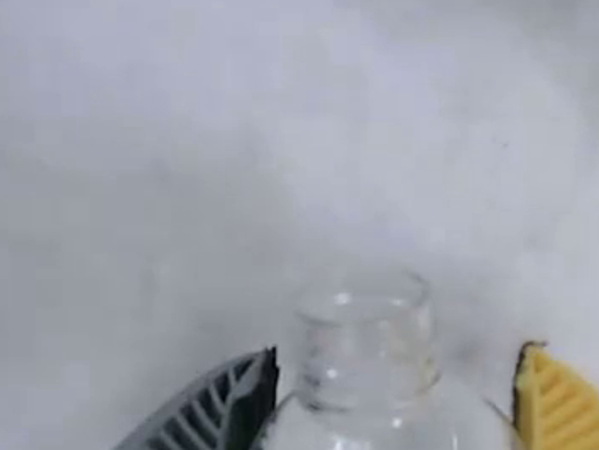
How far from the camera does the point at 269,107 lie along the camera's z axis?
0.137 meters

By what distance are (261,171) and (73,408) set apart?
0.059 metres

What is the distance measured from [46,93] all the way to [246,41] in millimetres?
37

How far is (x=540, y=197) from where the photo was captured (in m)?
0.134

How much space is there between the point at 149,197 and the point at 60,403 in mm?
45

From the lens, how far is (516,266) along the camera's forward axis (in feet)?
0.449

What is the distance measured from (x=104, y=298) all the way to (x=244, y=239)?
2.9cm

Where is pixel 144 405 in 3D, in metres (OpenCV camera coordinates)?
(-0.030, 0.035, 0.149)

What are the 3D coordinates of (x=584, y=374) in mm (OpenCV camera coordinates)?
(53, 28, 139)

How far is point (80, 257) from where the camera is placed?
0.146 meters

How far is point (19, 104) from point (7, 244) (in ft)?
0.087

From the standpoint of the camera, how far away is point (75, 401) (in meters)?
0.150

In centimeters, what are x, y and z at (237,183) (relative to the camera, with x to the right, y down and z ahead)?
(-1.1, -0.7, 14.0)

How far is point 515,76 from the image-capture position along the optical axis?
131 mm

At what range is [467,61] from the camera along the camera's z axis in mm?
132

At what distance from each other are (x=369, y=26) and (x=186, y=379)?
2.90 inches

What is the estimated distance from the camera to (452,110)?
5.26 inches

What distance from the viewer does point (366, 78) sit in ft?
0.440
